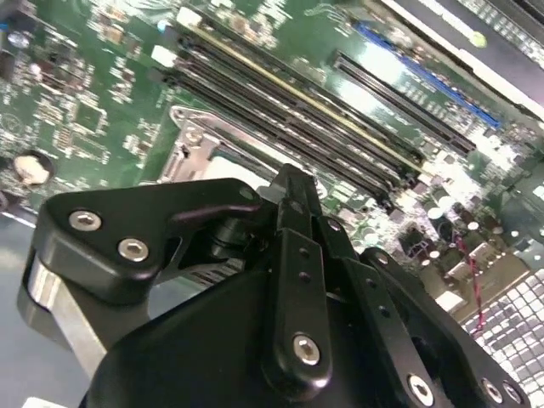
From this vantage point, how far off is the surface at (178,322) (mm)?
64 mm
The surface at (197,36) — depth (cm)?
16.3 cm
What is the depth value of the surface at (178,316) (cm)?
6.6 cm
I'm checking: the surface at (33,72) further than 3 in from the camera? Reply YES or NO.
YES
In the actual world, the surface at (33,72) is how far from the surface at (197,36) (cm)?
8.9 cm
